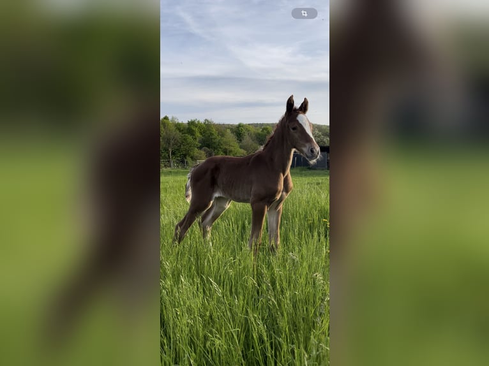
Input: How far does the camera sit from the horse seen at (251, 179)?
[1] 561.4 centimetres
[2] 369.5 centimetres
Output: [2]
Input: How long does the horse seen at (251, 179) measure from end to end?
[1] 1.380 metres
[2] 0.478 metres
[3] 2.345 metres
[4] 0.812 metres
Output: [1]
